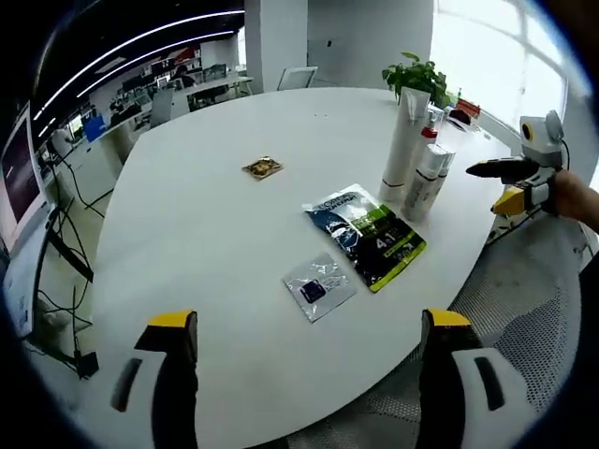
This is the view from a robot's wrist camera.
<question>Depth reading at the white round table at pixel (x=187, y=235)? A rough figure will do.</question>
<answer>26 cm</answer>
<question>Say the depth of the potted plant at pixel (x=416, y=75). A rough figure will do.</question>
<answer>64 cm</answer>
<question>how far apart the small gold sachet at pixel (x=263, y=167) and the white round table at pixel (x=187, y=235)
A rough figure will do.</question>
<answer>20 cm</answer>
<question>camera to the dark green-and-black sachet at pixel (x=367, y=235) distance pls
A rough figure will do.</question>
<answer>26 cm</answer>
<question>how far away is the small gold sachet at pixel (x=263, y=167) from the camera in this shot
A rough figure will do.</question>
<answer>38 cm</answer>
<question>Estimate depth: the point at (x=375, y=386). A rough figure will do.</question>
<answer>14 cm</answer>
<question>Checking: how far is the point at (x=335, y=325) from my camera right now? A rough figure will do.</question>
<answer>19 cm</answer>
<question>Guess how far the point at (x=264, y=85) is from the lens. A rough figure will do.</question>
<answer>223 cm</answer>
